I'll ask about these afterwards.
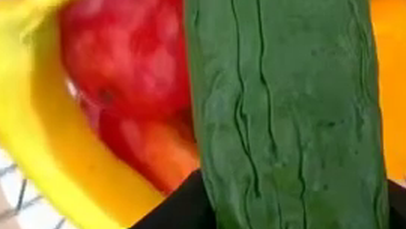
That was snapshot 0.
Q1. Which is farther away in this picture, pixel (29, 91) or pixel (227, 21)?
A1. pixel (29, 91)

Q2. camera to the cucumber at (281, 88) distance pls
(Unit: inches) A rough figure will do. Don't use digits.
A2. three inches

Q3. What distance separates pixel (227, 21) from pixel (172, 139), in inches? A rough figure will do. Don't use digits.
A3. six inches

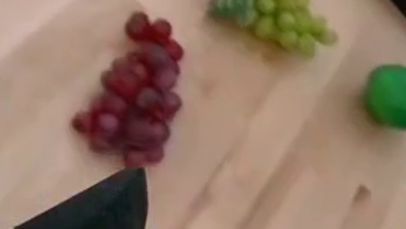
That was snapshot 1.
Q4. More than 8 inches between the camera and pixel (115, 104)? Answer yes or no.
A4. yes

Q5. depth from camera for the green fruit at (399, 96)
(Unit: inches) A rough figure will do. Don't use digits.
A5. twenty inches

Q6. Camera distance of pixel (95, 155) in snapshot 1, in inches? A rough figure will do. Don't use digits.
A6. sixteen inches

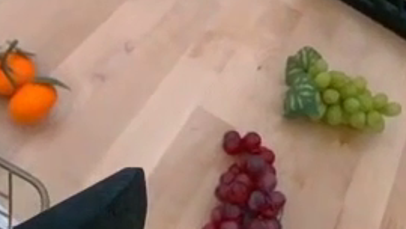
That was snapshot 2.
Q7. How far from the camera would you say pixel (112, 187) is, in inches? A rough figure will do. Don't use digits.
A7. four inches

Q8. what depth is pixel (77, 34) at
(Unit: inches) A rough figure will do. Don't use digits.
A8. twenty-one inches

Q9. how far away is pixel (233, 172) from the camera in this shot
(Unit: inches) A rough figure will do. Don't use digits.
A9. nineteen inches

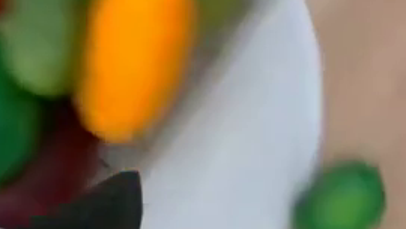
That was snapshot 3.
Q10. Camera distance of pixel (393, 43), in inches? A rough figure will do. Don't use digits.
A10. fourteen inches

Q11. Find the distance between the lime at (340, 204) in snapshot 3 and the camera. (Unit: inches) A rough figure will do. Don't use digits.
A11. eleven inches

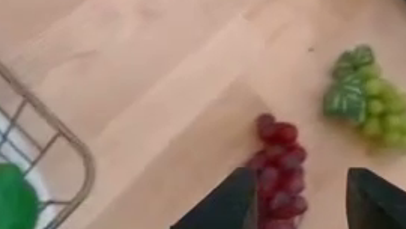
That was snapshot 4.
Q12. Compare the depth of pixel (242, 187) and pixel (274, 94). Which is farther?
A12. pixel (274, 94)

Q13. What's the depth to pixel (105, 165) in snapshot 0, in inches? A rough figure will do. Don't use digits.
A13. nine inches

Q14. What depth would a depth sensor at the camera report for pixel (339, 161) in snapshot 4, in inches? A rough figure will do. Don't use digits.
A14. twenty inches

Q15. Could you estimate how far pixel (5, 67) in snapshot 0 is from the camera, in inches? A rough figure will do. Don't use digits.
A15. seven inches

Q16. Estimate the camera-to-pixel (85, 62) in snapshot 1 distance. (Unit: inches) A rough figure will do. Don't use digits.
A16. sixteen inches

